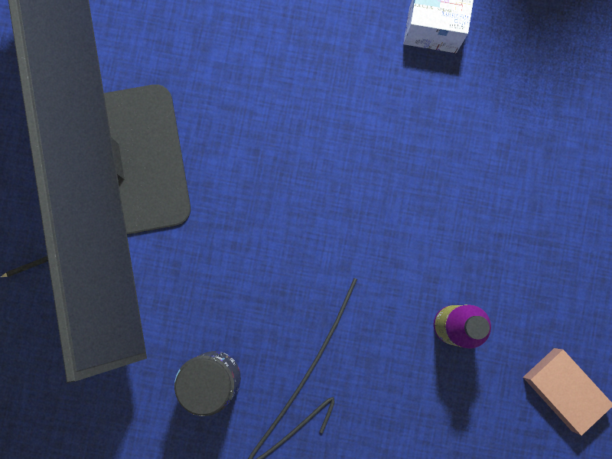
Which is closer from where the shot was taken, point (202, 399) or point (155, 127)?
point (202, 399)

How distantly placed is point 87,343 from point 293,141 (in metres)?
0.544

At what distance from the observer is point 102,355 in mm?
902

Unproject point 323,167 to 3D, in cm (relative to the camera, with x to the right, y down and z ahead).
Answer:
(2.6, -9.4, 128.7)

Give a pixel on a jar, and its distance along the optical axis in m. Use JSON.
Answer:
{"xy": [207, 383], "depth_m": 1.109}

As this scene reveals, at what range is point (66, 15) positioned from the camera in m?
1.031

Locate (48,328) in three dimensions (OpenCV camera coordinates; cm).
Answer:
(-38.5, 14.8, 126.3)

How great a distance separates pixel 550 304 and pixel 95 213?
0.688m

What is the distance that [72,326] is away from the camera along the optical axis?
807 mm

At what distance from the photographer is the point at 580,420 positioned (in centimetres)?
121.0

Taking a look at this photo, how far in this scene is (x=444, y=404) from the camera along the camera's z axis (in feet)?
4.117

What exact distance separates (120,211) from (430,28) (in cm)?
51.1

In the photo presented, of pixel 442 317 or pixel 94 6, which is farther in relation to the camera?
pixel 94 6

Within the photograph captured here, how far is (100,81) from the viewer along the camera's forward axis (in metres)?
1.171

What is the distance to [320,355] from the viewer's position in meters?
1.255

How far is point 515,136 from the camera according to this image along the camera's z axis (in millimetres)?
1293

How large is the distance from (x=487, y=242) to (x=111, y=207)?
1.841 ft
